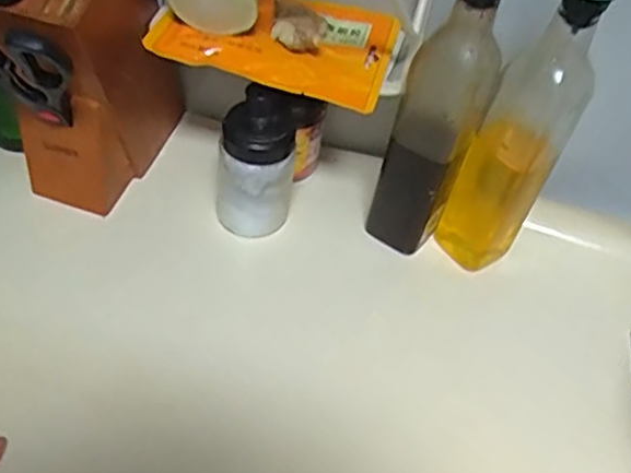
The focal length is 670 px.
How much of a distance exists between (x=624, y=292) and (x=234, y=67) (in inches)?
15.07

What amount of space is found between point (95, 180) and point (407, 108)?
0.264 m

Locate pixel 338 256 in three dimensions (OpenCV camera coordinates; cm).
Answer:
(2.0, 1.7, 58.2)

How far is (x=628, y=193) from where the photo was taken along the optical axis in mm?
742

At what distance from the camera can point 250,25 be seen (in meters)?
0.505

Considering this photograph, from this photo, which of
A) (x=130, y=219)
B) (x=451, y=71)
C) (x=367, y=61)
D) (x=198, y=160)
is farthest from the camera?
(x=198, y=160)

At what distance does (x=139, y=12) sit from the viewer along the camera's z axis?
0.511m

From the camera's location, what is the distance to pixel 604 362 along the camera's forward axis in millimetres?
547

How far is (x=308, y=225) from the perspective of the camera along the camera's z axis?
0.603 meters

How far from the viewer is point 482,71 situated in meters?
0.472

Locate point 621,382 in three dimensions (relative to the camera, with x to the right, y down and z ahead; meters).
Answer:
(0.237, 0.114, 0.533)

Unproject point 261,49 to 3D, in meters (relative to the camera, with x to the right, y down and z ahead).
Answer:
(-0.041, -0.142, 0.508)

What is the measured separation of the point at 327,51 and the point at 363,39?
0.117 ft

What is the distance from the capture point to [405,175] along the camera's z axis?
554mm

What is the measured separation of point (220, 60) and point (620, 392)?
0.397m

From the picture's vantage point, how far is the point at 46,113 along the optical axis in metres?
0.502

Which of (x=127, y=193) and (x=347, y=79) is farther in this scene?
(x=127, y=193)

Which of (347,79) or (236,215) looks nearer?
(347,79)

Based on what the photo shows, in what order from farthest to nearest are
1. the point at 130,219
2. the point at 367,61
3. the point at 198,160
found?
the point at 198,160 > the point at 130,219 > the point at 367,61

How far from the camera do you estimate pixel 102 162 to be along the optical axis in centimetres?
55.0

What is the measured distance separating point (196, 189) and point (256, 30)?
17.0 cm

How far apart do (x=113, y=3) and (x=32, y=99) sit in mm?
95
